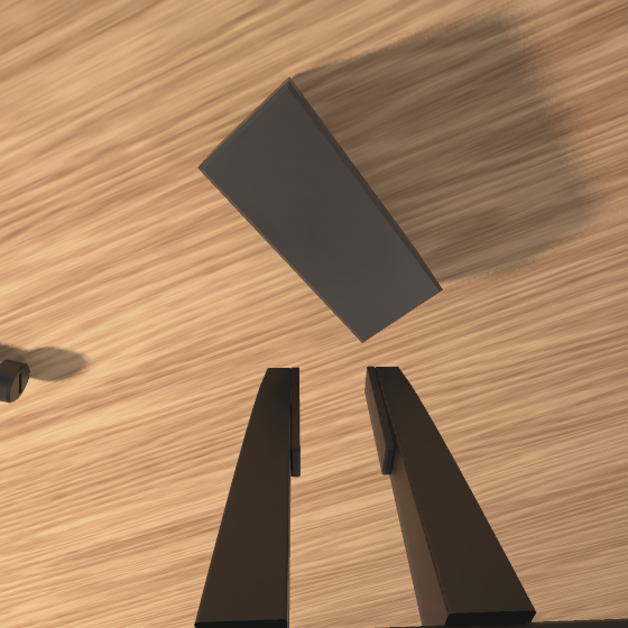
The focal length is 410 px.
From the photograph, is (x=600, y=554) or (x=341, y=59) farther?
(x=600, y=554)

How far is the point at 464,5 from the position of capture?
13.5 centimetres

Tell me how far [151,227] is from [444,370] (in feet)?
0.513

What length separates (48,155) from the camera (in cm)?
15.3

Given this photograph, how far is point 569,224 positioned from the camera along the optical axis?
0.580ft

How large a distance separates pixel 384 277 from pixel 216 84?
89 mm

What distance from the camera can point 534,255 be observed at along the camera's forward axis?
18.3 centimetres

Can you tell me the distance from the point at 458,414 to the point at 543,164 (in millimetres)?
135

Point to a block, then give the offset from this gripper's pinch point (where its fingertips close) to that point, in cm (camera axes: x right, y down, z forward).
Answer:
(320,213), offset (-0.3, -5.0, 1.2)

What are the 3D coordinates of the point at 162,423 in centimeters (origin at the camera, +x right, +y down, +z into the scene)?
(-8.3, 6.0, 22.6)

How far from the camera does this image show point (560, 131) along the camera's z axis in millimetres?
157

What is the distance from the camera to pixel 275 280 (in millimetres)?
184

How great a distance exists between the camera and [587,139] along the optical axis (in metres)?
0.159

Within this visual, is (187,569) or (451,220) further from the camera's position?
(187,569)

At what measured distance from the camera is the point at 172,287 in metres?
0.184

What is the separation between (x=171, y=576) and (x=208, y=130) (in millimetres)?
313

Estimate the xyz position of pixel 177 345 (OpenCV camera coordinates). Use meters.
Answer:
(-0.066, 0.015, 0.200)

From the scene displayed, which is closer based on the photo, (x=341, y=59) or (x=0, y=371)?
(x=341, y=59)
